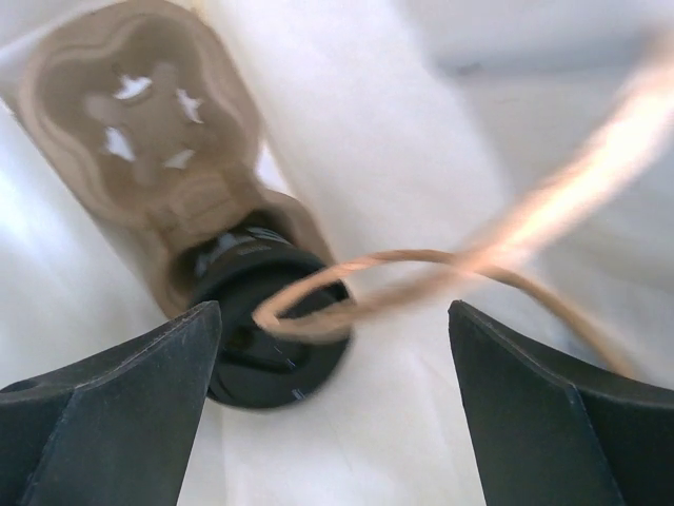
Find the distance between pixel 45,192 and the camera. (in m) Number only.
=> 0.246
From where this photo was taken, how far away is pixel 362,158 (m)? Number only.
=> 0.363
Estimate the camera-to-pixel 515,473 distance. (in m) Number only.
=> 0.093
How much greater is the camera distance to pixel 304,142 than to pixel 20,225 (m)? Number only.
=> 0.092
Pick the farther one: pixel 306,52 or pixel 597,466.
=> pixel 306,52
